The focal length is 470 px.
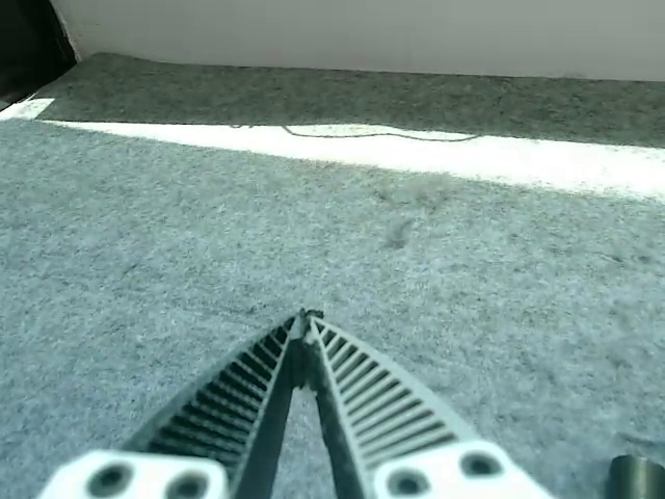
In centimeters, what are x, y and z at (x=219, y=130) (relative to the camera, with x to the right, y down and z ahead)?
(-9.7, -10.1, 40.1)

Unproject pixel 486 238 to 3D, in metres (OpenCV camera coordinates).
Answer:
(0.091, -0.006, 0.277)

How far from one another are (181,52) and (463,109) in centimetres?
31.2

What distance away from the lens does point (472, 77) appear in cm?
42.1

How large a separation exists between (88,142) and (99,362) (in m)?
0.240

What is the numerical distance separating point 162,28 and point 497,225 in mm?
409

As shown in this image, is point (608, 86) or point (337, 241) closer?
point (337, 241)

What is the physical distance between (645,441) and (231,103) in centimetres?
39.1

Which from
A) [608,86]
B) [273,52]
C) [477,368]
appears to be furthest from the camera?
[273,52]

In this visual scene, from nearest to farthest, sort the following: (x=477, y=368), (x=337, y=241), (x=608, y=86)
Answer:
(x=477, y=368), (x=337, y=241), (x=608, y=86)

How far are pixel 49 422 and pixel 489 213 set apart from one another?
0.263 meters

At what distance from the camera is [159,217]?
0.323 meters

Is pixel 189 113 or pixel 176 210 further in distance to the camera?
pixel 189 113

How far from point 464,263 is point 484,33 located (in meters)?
0.245

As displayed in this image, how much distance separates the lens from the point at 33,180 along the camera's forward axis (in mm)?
373

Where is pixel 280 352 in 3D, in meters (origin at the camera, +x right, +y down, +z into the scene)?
(-0.013, 0.026, 0.115)

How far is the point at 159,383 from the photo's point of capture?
9.08 inches

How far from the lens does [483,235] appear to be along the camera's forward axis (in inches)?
10.99

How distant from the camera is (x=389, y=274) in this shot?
26.5cm

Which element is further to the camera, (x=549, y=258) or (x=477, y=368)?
(x=549, y=258)

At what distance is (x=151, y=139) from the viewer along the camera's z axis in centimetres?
40.1

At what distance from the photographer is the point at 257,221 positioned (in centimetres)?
31.0

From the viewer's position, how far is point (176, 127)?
0.411 meters
